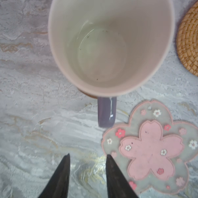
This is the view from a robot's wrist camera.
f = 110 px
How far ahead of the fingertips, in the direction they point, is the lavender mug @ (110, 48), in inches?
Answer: 4.3 in
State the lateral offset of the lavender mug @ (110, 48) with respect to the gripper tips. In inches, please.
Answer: Right: 1.4 in
